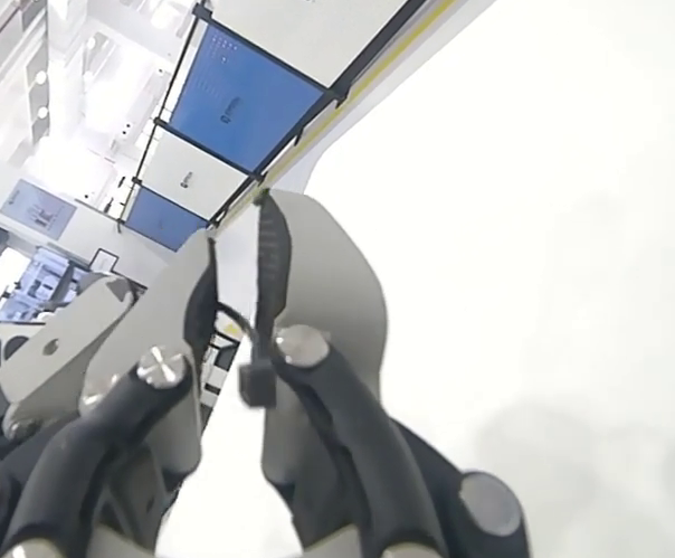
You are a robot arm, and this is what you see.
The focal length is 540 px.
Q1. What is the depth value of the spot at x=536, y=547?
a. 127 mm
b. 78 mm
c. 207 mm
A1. c.

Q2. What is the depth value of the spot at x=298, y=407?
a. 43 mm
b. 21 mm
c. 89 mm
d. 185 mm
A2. c.

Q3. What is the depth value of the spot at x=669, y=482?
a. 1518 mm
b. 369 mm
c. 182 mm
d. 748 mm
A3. c.

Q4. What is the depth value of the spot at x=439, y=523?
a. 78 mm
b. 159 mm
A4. a.

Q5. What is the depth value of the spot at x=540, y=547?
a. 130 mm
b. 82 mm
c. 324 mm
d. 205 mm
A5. d.

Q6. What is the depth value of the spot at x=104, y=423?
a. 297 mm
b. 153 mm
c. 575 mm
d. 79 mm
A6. d.

